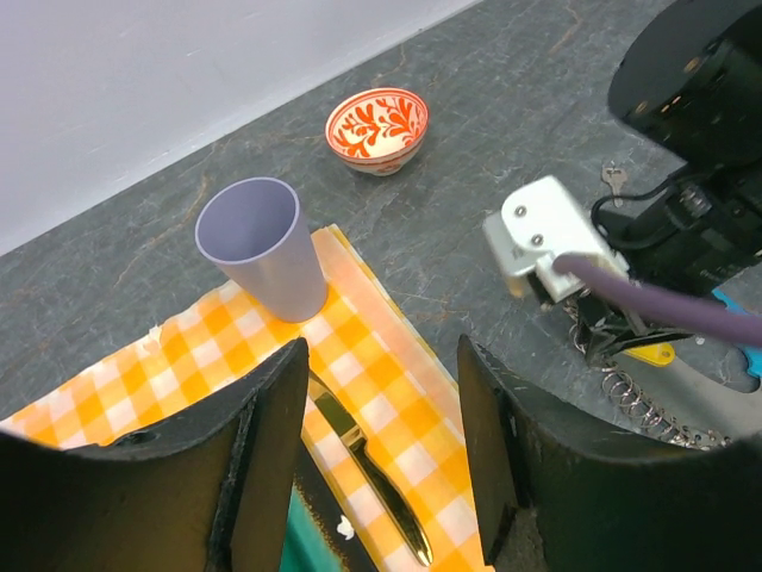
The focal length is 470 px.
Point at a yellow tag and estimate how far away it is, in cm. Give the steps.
Location: (660, 354)
Endpoints: (630, 355), (674, 355)
Apparent size = 674 - 630 = 44 px
Real size ~ 3.4 cm
Distance from the camera = focal length * real size / apparent size = 470 * 3.4 / 44 = 36.3 cm
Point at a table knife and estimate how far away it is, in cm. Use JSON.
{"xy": [337, 416], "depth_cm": 40.3}
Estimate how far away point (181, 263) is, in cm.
53.1
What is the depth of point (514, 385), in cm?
10.4
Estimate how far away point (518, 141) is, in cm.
53.5
